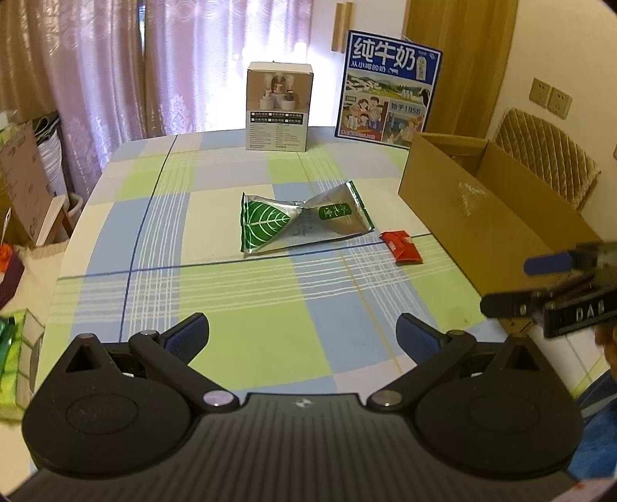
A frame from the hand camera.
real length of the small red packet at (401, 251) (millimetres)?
close to 57 millimetres
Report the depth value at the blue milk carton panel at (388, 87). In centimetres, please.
I'd estimate 57.1 centimetres.
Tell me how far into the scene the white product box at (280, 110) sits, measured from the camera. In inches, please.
Its depth is about 20.8 inches.
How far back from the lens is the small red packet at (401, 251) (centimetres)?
It's about 37.9 centimetres away.
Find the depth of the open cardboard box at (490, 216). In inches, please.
The camera is 12.1 inches from the open cardboard box at (490, 216).
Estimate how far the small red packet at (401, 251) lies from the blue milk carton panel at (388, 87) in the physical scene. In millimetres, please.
Just about 423 millimetres.
